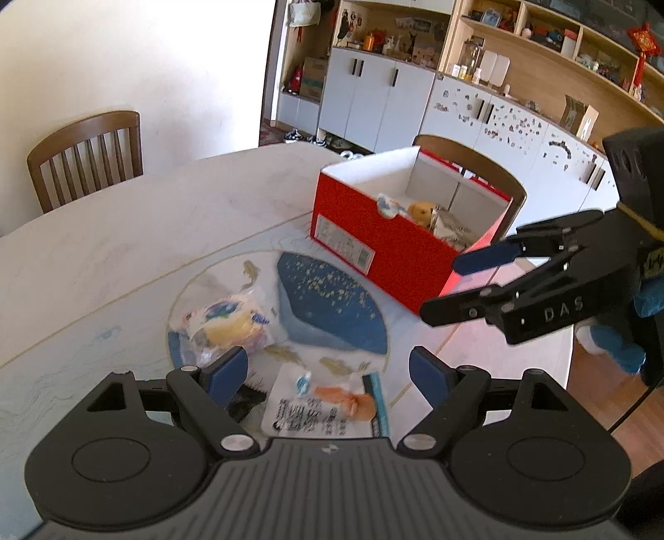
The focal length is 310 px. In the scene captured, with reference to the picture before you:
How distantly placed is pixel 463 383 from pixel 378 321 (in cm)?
27.8

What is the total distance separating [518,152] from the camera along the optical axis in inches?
63.49

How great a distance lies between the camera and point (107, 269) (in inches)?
11.88

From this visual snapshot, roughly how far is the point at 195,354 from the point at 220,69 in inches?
49.46

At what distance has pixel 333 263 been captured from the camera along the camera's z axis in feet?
1.392

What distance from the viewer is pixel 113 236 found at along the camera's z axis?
1.126ft

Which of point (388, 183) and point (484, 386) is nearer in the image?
point (484, 386)

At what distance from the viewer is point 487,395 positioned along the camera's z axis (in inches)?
3.30

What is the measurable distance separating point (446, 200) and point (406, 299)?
28.3 cm

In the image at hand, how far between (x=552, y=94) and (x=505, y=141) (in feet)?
2.053

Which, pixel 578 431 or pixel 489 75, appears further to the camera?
pixel 489 75

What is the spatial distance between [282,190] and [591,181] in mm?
1825

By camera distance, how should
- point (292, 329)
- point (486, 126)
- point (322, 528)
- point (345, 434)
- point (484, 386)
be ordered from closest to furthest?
point (322, 528), point (484, 386), point (345, 434), point (292, 329), point (486, 126)

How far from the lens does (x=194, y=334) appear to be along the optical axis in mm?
268

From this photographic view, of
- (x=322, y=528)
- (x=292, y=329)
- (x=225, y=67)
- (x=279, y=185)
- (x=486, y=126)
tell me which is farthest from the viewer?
(x=486, y=126)

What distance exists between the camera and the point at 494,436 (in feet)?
0.185

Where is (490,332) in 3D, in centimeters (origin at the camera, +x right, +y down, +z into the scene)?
(22.3, 7.9, 39.8)

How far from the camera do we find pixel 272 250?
419 mm

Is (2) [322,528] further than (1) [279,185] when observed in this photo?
No

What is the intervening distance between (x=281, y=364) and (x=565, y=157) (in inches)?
78.45

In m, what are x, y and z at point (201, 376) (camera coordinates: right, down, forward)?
(-0.045, 0.034, 0.095)

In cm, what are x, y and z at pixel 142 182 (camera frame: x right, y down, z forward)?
(-34.1, -16.9, 45.4)

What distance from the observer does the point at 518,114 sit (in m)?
1.522
